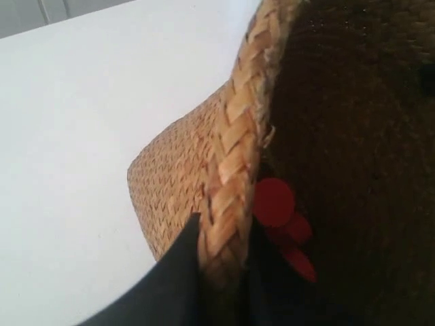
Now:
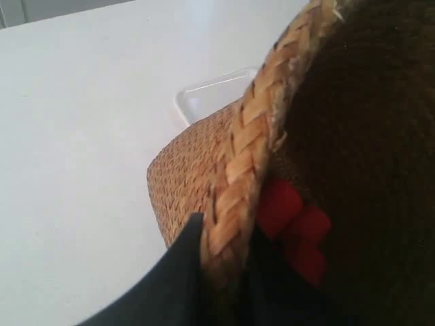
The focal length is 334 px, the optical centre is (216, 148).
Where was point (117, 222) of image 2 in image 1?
hidden
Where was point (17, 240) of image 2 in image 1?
[69, 253]
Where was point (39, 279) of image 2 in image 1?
[96, 296]
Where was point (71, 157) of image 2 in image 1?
[120, 160]
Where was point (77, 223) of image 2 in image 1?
[132, 232]
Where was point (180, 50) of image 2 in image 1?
[223, 38]
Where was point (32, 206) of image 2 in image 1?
[83, 215]
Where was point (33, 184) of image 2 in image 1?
[83, 191]
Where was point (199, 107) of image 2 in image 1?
hidden
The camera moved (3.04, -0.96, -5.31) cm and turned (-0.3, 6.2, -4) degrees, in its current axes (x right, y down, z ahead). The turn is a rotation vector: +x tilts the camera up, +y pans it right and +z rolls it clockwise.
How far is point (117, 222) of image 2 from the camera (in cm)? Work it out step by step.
Match in image 1: hidden, so can't triangulate
Depth by eye: about 43.5 cm
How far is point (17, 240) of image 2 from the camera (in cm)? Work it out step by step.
Match in image 1: (69, 253)
Lens distortion: small
Corrected for the turn = (69, 253) rotated by (0.3, -6.2, 4) degrees = (16, 245)
Parallax in y = 245 - 240 = 5 px, too small to triangulate
Depth by eye: about 39.4 cm
